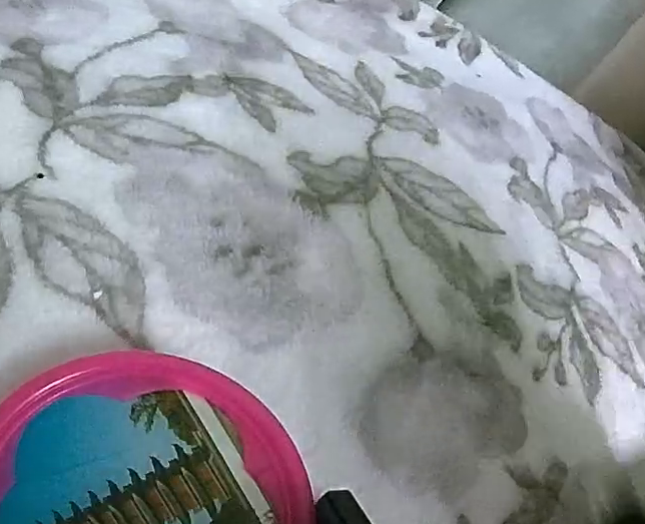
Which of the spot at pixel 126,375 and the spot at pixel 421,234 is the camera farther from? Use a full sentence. Of the spot at pixel 126,375 and the spot at pixel 421,234, the one with the larger depth is the spot at pixel 421,234.
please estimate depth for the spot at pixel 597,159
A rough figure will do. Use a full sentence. From the lens, the spot at pixel 597,159 is about 35 cm away.
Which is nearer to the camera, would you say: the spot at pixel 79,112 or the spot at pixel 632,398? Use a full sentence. Between the spot at pixel 79,112 and the spot at pixel 632,398, the lens is nearest to the spot at pixel 79,112.
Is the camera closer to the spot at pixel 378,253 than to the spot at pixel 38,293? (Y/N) N
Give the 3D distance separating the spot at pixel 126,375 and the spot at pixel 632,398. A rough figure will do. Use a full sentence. Between the spot at pixel 126,375 and the spot at pixel 632,398, the distance is 21 cm.
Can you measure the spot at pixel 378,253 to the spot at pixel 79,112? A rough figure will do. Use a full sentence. A string stretched from the spot at pixel 378,253 to the spot at pixel 79,112 would measure 10 cm.
